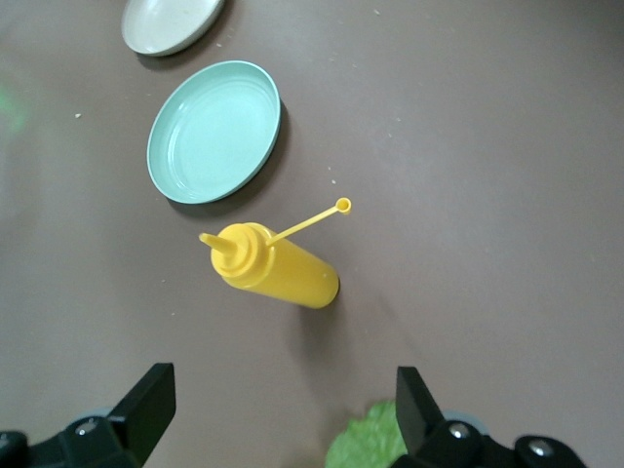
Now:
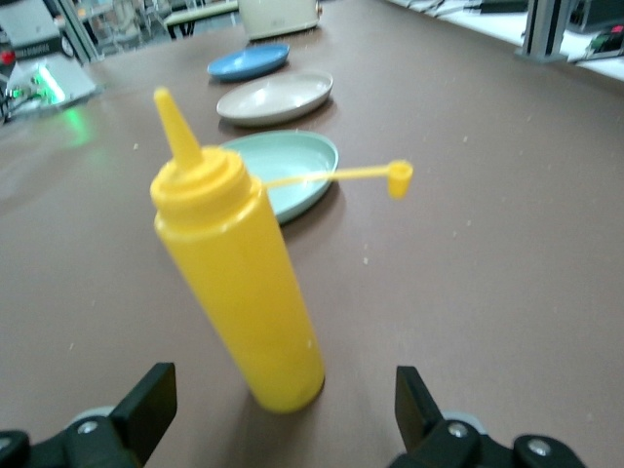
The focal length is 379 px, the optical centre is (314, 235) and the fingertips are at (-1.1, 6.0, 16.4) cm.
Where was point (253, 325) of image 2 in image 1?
[294, 291]
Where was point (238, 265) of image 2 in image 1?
[278, 279]
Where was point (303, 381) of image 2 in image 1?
[328, 291]
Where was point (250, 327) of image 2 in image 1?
[293, 292]
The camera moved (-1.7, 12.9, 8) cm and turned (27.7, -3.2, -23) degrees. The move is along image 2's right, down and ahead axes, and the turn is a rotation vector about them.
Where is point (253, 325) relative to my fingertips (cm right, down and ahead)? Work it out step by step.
In image 1: (294, 291)
Lens distortion: small
Corrected for the turn = (294, 291) rotated by (-27.7, 3.2, 23) degrees = (246, 493)
Disparity in y = 493 - 325 = 168 px
Pixels from centre = 493 - 235 = 258 px
Depth = (focal length * move down - pixels from centre * move ahead) / disparity = (379 * 12.9 - 258 * 8) / 168 = (4889.1 - 2064) / 168 = 2825.1 / 168 = 16.8 cm
Right of the camera = (x - centre x) * depth / focal length = (253 - 314) * 16.8 / 379 = -2.7 cm
Down from the camera = (y - centre y) * depth / focal length = (325 - 235) * 16.8 / 379 = 4.0 cm
From the fingertips = (right, down, depth) - fingertips = (-2.7, 4.0, 16.8) - (-1.1, 6.0, 16.4) = (-1.6, -2.0, 0.4) cm
Would closing now pinch that exact spot? no
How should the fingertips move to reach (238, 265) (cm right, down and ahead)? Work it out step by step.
In image 1: (278, 279)
Lens distortion: small
Corrected for the turn = (278, 279) rotated by (-27.7, 3.2, 23) degrees = (236, 468)
Disparity in y = 468 - 265 = 203 px
Pixels from centre = 468 - 235 = 233 px
Depth = (focal length * move down - pixels from centre * move ahead) / disparity = (379 * 12.9 - 233 * 8) / 203 = (4889.1 - 1864) / 203 = 3025.1 / 203 = 14.9 cm
Right of the camera = (x - centre x) * depth / focal length = (238 - 314) * 14.9 / 379 = -3.0 cm
Down from the camera = (y - centre y) * depth / focal length = (265 - 235) * 14.9 / 379 = 1.2 cm
From the fingertips = (right, down, depth) - fingertips = (-3.0, 1.2, 14.9) - (-1.1, 6.0, 16.4) = (-1.9, -4.8, -1.5) cm
Would closing now pinch that exact spot? no
